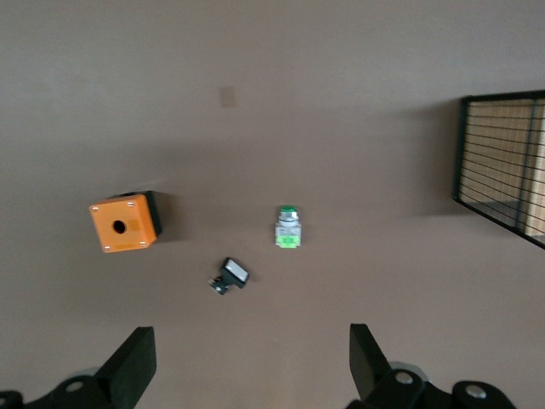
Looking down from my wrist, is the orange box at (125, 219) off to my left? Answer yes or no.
yes

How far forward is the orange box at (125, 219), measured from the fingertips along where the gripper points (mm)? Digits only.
330

